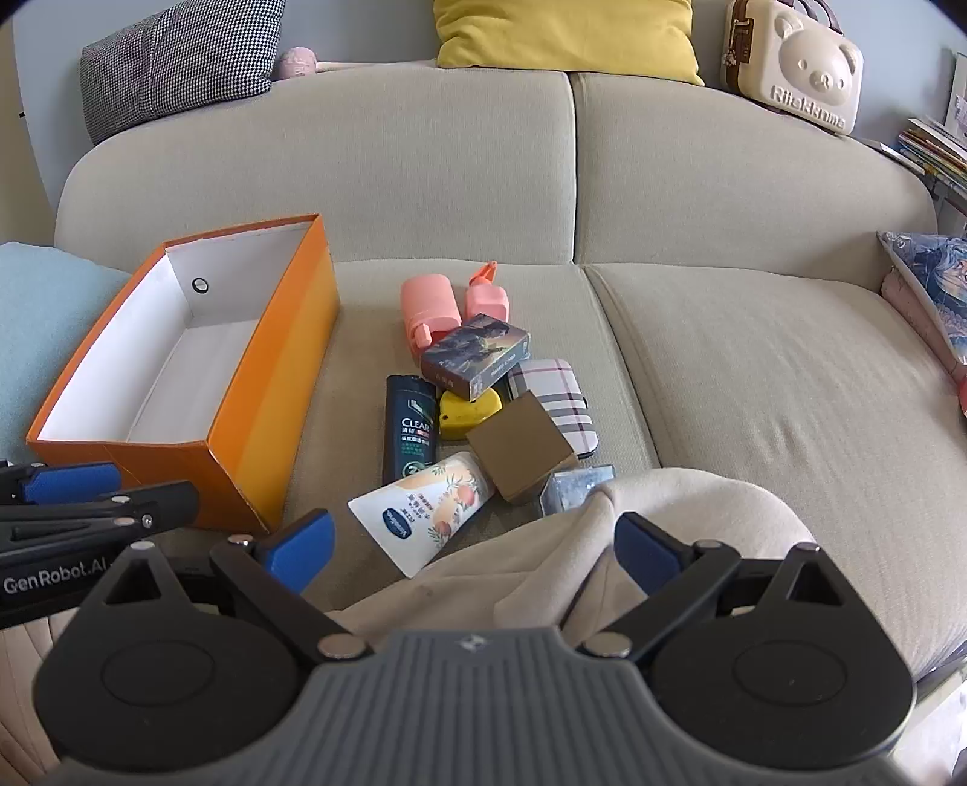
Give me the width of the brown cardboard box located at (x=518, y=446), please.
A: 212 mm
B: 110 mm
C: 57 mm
C: 57 mm
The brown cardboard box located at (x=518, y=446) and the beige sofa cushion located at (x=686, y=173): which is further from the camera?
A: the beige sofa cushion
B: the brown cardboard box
A: the beige sofa cushion
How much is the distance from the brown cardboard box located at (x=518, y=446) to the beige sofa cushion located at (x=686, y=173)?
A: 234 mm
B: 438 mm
B: 438 mm
